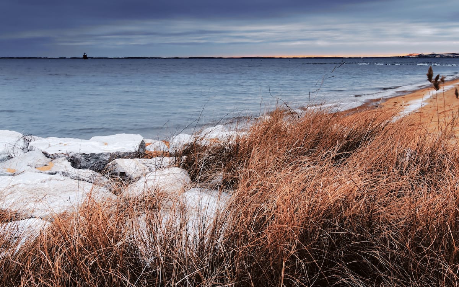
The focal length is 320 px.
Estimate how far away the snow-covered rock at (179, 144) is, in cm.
446.1
